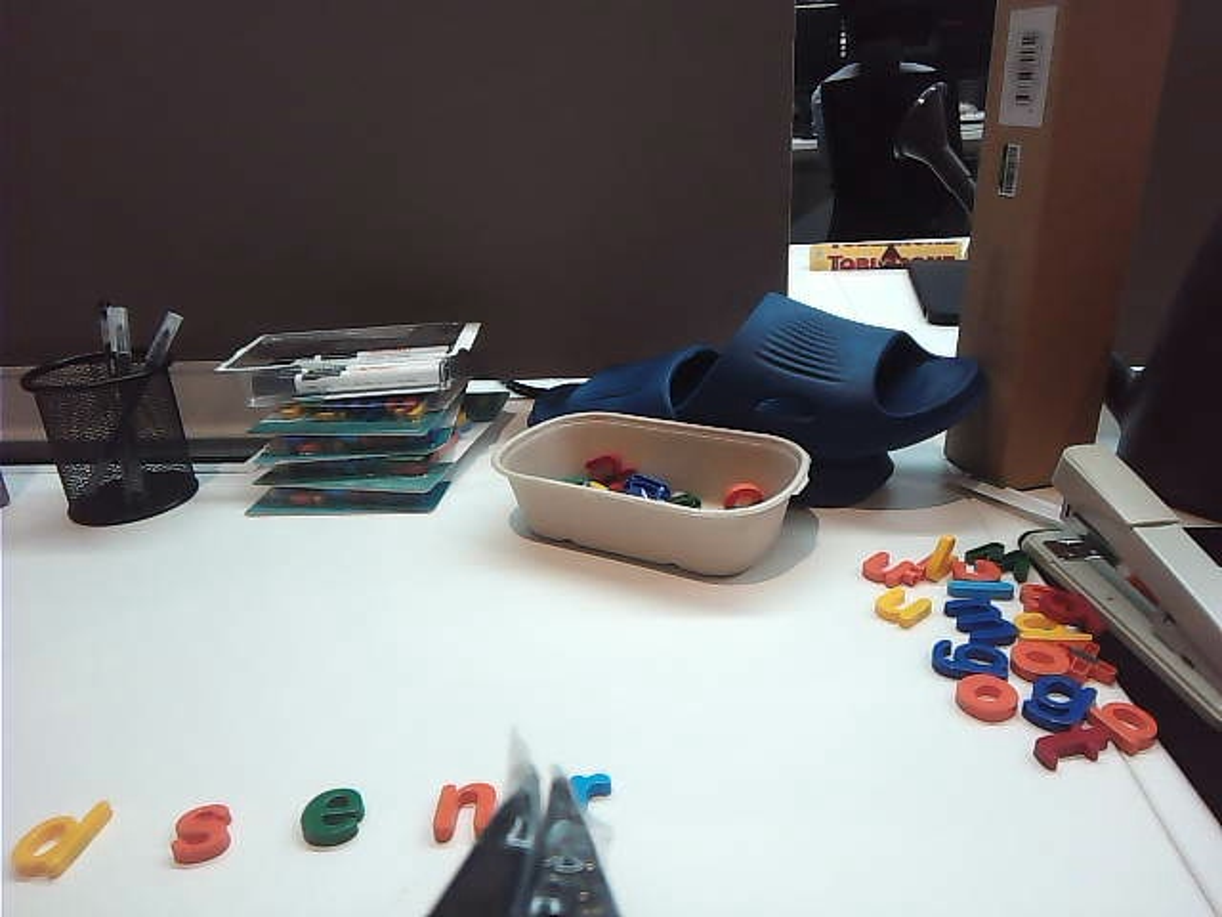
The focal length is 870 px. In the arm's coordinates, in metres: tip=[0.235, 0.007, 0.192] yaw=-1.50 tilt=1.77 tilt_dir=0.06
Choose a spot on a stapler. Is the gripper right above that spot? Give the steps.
Stapler: at (1148, 568)
Where the gripper would land: below the picture
Error right in the picture ≈ 0.232 m
Error up in the picture ≈ 0.281 m
Picture right, in the arm's axes = (cos(yaw), sin(yaw)) = (cos(-1.50), sin(-1.50)) = (0.071, -0.997)
Picture up, in the arm's axes = (-sin(yaw), cos(yaw)) = (0.997, 0.071)
Move = error right * picture right + error up * picture up = 0.232 * (0.071, -0.997) + 0.281 * (0.997, 0.071) = (0.297, -0.211) m
Target = tip + move = (0.235, 0.007) + (0.297, -0.211) = (0.532, -0.204) m
Distance to move = sqrt(0.297^2 + (-0.211)^2) = 0.364 m
Lined up (within 0.02 m)? 0.364 >= 0.02, so no
